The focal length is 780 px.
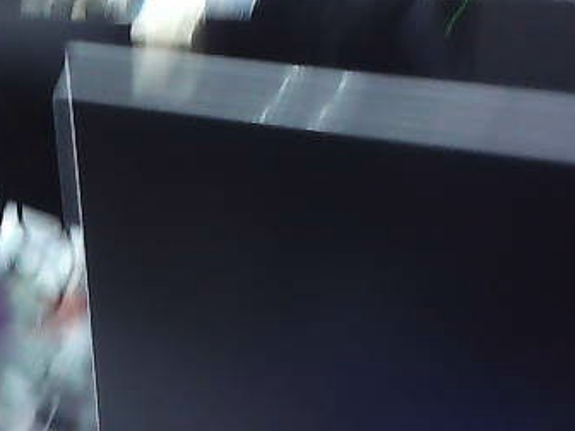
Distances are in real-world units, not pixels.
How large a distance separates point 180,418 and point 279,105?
231mm

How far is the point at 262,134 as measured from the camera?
1.366ft

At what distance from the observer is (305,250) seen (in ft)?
1.384

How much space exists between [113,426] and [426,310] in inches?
11.07

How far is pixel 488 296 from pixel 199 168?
17.4 centimetres

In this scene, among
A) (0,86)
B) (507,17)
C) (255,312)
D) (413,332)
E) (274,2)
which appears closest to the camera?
(413,332)

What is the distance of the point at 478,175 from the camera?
359mm

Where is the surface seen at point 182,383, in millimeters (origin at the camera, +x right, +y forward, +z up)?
(-69, 507, -111)

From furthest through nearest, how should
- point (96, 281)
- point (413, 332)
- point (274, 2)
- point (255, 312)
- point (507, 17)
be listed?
point (274, 2) > point (507, 17) > point (96, 281) > point (255, 312) > point (413, 332)

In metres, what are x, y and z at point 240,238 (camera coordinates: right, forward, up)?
(-0.027, 0.444, -0.013)

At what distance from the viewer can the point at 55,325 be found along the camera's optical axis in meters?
0.988

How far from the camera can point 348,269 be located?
0.410m

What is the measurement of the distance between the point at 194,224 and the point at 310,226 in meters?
0.081

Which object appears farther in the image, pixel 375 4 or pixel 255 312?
pixel 375 4

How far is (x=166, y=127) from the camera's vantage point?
451 mm

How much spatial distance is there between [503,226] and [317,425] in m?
0.169

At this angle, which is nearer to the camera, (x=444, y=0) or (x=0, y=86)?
(x=444, y=0)

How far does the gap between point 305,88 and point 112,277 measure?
0.637 feet

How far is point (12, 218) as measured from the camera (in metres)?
1.015

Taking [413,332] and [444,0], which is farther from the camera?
[444,0]

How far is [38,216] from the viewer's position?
3.214 ft

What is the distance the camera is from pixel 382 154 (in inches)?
15.05

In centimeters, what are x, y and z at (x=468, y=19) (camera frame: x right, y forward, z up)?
(15.9, 71.2, 17.4)
